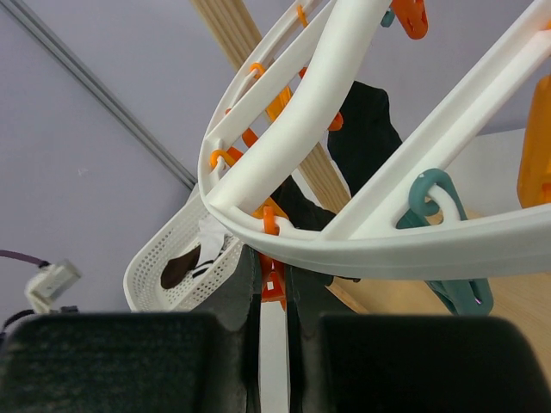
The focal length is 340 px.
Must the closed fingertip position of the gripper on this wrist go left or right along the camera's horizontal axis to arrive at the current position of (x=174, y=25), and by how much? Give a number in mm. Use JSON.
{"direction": "left", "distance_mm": 199}

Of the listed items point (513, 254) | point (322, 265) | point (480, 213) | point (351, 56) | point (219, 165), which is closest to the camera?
point (513, 254)

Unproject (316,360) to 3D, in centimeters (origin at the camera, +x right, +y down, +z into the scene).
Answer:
(0.5, 2.1, 4.7)

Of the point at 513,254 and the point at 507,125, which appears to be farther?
the point at 507,125

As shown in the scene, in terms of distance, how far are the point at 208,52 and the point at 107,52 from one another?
0.252m

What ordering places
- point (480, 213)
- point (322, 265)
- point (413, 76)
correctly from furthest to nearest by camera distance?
1. point (413, 76)
2. point (480, 213)
3. point (322, 265)

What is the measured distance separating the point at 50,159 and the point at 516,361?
89.4 cm

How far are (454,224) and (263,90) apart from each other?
6.57 inches

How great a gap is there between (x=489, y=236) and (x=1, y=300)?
2.761 feet

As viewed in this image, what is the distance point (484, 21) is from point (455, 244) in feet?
1.869

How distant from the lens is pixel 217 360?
1.78 inches

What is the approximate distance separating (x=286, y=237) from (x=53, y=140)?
2.731 ft

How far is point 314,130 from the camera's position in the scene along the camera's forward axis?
0.501 ft

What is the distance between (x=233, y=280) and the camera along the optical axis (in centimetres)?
10.3

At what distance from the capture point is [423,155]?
3.95 inches

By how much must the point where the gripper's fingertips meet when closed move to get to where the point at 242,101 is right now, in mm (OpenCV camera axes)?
(-21, -89, 64)

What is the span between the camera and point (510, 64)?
100 mm

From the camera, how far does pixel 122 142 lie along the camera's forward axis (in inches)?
35.12

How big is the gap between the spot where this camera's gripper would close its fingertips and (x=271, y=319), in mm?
511

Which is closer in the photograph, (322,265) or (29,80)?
(322,265)

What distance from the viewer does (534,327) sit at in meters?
0.424

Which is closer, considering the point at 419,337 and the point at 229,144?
the point at 419,337

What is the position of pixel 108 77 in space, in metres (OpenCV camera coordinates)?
(-0.411, -0.318, 0.803)

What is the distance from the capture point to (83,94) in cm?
81.1

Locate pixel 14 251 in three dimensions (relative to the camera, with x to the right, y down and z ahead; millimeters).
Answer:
(-534, 84, 672)

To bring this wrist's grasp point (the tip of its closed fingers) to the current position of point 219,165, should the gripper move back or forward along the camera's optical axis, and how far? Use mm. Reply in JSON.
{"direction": "forward", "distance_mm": 44}

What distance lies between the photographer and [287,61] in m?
0.217
